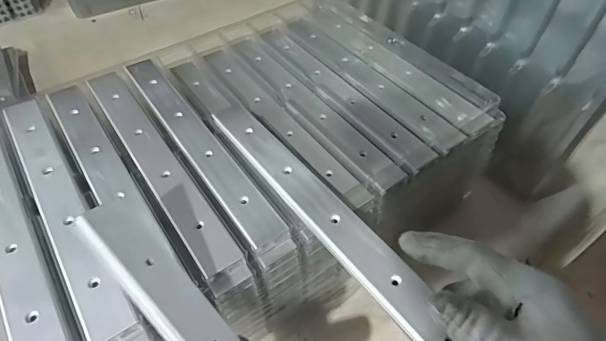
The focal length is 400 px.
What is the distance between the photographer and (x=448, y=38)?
1.514ft

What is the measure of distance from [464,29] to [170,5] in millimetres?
510

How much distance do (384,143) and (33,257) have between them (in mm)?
289

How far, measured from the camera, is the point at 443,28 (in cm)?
46.4

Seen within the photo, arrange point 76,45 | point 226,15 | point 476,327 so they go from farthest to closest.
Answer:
point 226,15 > point 76,45 > point 476,327

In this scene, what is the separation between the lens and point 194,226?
0.297 metres

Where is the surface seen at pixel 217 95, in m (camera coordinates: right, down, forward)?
(-0.087, -0.077, 0.408)

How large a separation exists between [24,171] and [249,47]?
0.255 m

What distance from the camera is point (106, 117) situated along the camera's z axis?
0.366 meters

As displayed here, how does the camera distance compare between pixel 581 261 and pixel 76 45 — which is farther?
pixel 581 261

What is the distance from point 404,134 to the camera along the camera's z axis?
0.375 m

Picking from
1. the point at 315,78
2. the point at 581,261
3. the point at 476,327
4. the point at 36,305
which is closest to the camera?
the point at 476,327

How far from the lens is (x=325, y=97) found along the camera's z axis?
0.407m

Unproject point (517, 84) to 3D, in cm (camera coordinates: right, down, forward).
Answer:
(22.8, -9.2, 42.6)

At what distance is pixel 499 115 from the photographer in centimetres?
38.8

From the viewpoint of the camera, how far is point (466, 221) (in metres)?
0.444

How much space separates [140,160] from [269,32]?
0.230 meters

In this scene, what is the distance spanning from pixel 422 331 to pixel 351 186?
0.135 meters

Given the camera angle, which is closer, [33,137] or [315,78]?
[33,137]

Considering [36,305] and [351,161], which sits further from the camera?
[351,161]

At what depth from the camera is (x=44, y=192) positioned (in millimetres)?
313

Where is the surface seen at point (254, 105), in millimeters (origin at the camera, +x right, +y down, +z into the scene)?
(-49, -65, 400)

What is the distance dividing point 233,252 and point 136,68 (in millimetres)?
241
